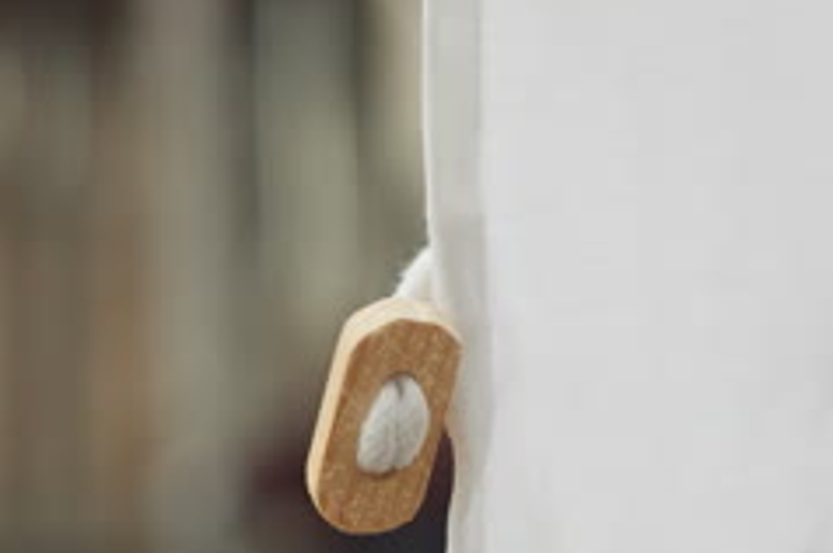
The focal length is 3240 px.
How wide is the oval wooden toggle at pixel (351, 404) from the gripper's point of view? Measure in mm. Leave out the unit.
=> 21
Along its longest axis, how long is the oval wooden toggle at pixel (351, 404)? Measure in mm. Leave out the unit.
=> 41
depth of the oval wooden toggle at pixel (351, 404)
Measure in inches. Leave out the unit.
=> 21.9
